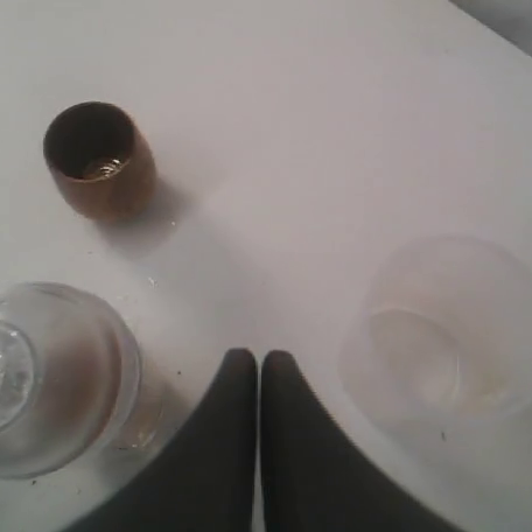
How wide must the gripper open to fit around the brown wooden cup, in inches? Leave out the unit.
2.6
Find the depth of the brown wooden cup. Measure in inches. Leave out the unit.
16.3
